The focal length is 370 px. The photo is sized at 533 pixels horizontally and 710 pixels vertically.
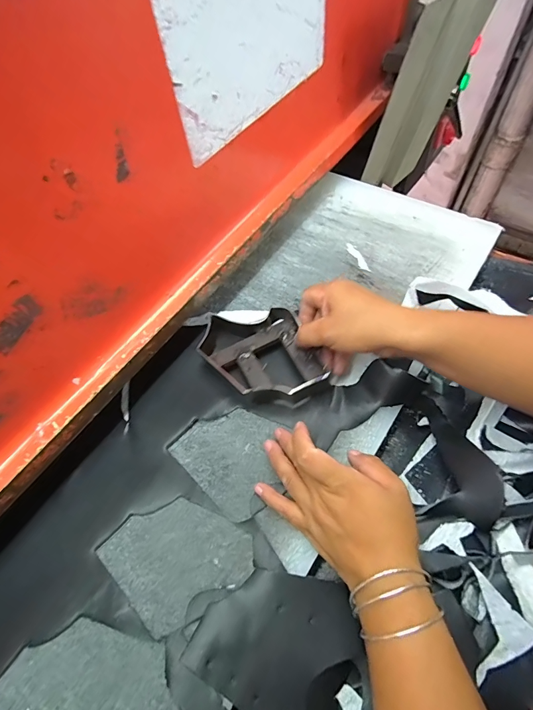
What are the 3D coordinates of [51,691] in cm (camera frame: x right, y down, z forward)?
(-16.8, 26.3, 28.9)

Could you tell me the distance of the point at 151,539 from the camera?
13.45 inches

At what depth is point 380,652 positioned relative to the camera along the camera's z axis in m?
0.256

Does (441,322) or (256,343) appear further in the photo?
(256,343)

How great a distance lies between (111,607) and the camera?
316 millimetres

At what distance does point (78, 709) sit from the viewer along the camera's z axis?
28.3 centimetres

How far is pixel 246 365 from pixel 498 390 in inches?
9.61

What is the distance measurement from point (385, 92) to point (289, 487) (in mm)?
639

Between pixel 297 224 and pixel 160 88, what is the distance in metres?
0.300

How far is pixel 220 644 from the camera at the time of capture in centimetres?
29.3

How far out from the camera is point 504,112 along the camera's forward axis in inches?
58.57

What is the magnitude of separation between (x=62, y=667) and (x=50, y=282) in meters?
0.306

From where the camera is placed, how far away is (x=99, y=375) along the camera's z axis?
356 millimetres

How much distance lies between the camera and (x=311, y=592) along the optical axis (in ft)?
1.020

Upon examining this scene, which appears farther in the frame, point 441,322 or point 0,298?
point 441,322

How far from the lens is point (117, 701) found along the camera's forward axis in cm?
28.3

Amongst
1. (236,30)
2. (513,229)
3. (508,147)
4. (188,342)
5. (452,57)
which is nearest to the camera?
(236,30)

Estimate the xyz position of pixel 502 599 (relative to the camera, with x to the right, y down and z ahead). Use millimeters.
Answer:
(190, 197, 298)

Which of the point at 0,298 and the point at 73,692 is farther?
the point at 73,692

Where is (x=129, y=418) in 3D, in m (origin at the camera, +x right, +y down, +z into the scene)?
(-0.150, 0.070, 0.406)

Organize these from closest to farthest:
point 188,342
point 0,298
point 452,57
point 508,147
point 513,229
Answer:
point 0,298, point 188,342, point 452,57, point 508,147, point 513,229

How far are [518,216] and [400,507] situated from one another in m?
1.955

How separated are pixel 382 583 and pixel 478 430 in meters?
0.203
